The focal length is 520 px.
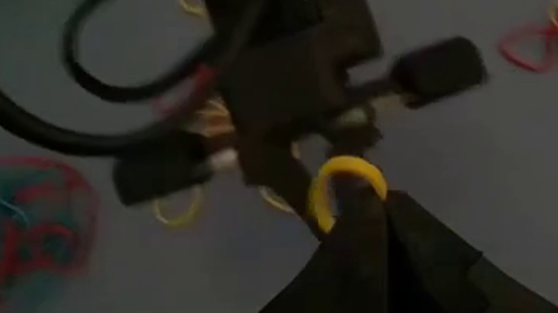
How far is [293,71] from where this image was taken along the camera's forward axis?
0.206 metres

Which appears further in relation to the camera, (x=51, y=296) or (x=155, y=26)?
(x=155, y=26)

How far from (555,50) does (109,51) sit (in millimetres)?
354

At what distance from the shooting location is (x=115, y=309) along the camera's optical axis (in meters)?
0.361

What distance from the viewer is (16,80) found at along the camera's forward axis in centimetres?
44.1

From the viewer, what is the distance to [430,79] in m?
0.237

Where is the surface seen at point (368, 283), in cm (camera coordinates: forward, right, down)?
(6.7, 1.2, 1.6)

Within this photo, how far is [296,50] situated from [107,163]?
0.242 metres

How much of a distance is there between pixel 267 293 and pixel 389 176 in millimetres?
113

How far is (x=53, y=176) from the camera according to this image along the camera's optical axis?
403 millimetres

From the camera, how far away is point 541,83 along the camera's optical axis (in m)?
0.367

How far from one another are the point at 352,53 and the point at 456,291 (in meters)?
0.154

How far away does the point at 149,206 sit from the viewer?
38.3cm

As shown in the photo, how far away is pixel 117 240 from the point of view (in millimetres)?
378

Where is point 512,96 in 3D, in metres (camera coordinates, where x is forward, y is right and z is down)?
(0.367, 0.173, -0.044)

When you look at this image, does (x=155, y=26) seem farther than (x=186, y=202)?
Yes

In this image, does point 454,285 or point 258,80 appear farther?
point 258,80
